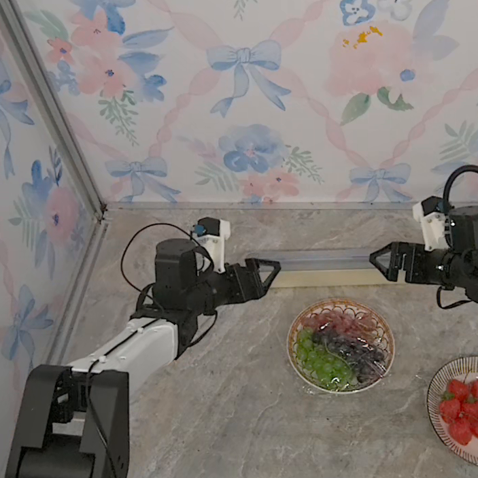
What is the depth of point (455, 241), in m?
0.76
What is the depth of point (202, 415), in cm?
91.1
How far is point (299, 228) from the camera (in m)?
1.20
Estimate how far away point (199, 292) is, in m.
0.78
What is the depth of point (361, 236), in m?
1.19
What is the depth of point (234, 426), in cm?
90.1
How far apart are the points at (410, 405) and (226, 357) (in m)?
0.36
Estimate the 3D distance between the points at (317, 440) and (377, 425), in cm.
10.9
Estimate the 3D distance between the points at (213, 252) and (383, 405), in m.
0.41
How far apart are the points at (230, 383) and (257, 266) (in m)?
0.26
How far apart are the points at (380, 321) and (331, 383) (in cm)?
16.9
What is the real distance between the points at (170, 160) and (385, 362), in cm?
66.6
